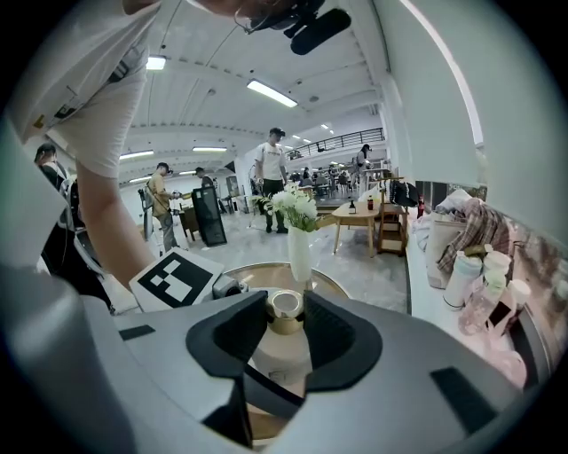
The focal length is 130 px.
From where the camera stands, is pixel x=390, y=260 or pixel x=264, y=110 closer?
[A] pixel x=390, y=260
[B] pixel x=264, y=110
[A] pixel x=390, y=260

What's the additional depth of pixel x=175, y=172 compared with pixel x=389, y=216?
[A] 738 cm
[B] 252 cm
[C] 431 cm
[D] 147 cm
[B] 252 cm

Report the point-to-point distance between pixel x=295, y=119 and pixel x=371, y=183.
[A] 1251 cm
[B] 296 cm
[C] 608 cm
[B] 296 cm

